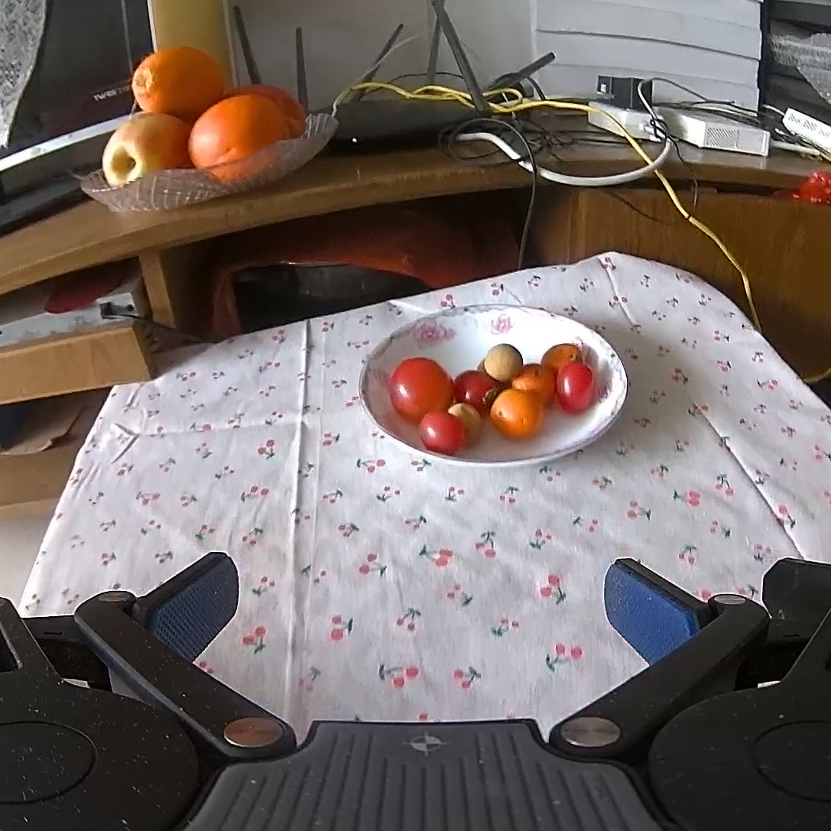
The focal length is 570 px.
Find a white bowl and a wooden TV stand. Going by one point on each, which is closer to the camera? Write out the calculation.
White bowl: at (454, 337), depth ≈ 45.4 cm
Wooden TV stand: at (810, 258), depth ≈ 53.7 cm
Comparison: 45.4 < 53.7
Answer: white bowl
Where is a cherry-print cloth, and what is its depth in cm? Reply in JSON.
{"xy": [411, 585], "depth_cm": 30.3}
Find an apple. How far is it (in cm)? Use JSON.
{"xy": [152, 141], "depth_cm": 39.4}
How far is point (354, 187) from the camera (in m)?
0.447
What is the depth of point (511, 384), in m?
0.388
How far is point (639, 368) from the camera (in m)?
0.434
